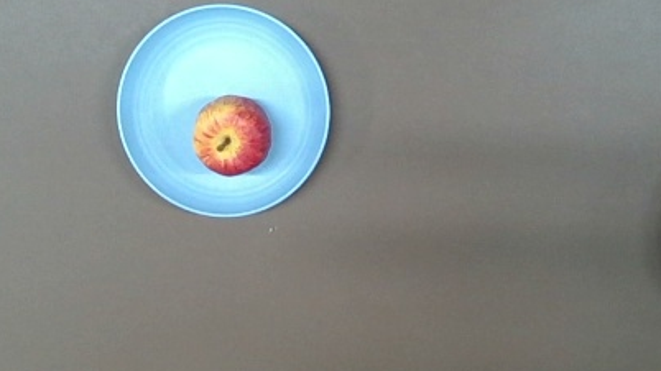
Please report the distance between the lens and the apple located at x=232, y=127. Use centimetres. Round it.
~56cm
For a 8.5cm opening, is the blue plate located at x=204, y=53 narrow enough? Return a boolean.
false
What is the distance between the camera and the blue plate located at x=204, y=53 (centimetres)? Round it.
~60cm
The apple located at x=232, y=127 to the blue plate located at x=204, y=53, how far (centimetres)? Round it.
~9cm
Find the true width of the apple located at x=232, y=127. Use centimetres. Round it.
~7cm
